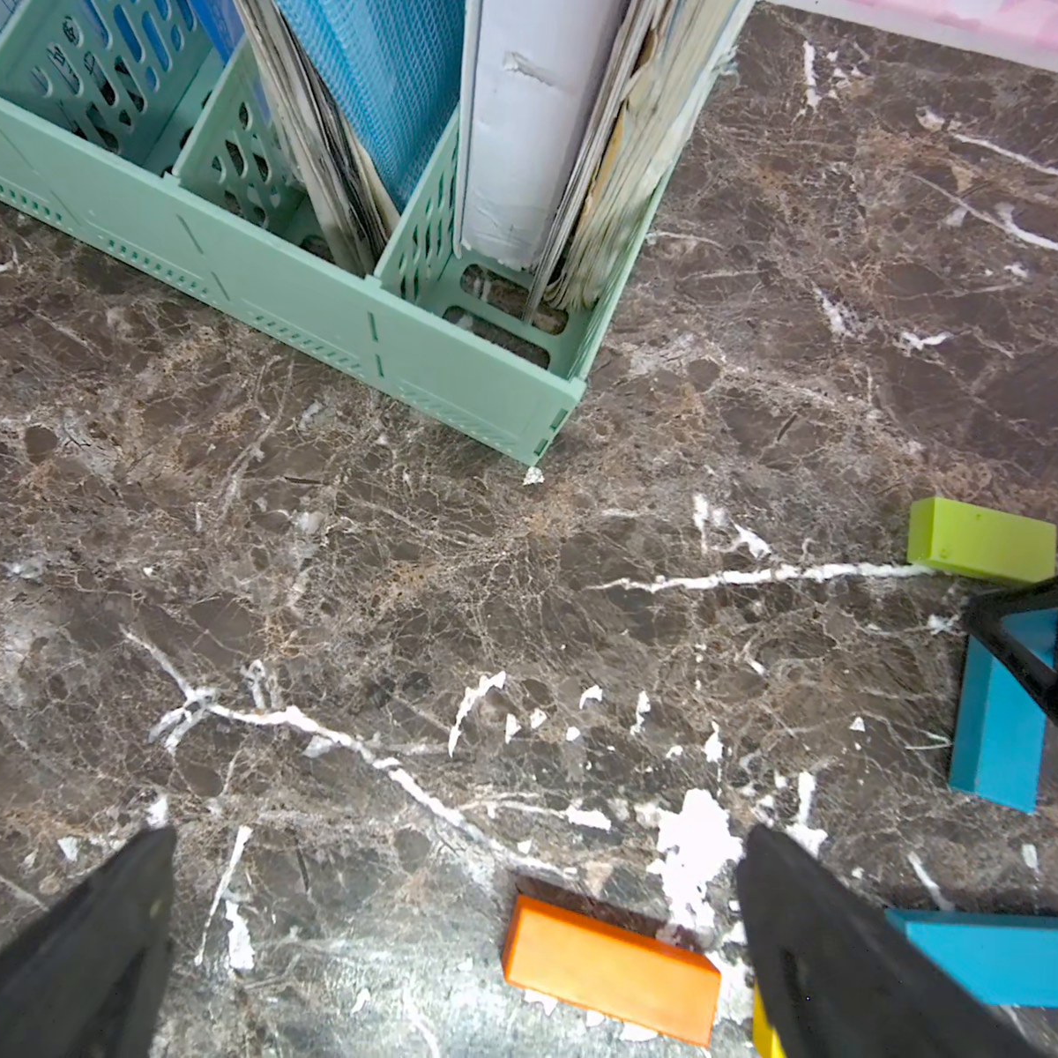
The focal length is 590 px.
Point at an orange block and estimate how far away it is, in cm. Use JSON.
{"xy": [610, 970], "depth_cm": 25.2}
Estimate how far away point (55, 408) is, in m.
0.288
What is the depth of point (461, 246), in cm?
29.5
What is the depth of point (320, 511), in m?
0.286
